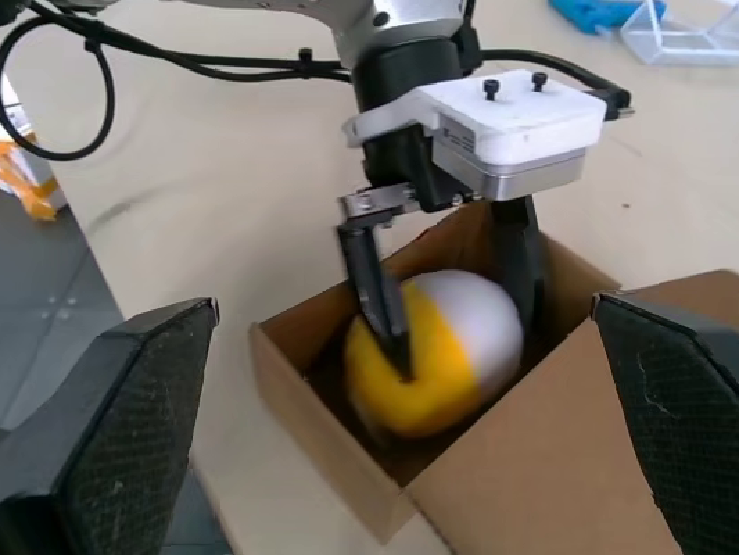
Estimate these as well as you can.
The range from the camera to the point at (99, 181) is 37.0 centimeters.
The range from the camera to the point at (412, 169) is 20.7 centimeters.
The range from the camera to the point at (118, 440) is 6.4 centimeters.
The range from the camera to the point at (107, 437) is 6.1 centimeters.
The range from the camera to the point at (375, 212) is 21.1 centimeters.
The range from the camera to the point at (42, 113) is 41.6 centimeters.
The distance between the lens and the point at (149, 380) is 7.3 centimeters.
